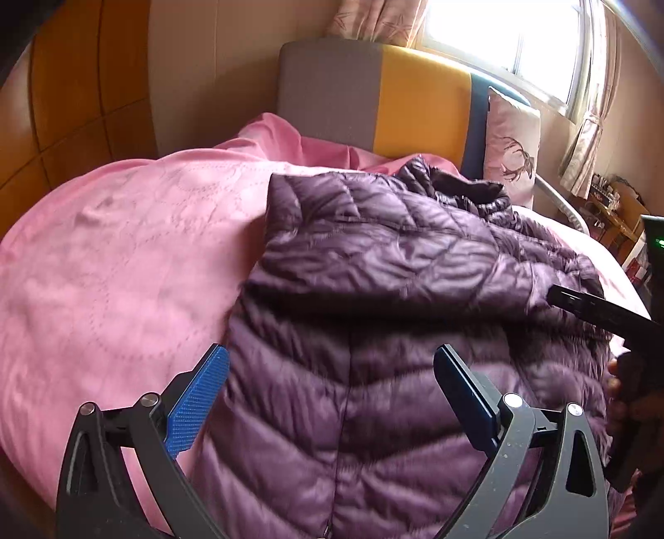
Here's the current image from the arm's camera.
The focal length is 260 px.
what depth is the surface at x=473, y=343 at Roughly 6.5 in.
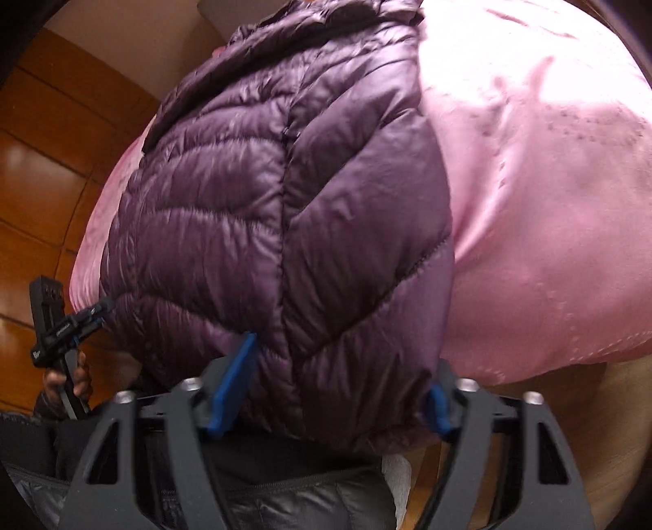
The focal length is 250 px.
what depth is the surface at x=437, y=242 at Roughly 3.2 in.
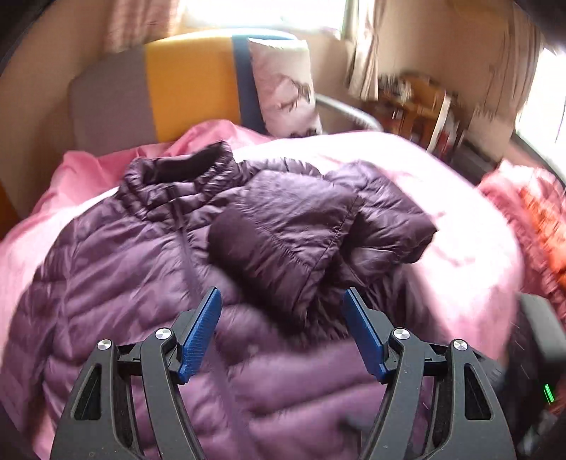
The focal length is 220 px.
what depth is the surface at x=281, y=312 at Roughly 6.5 in.
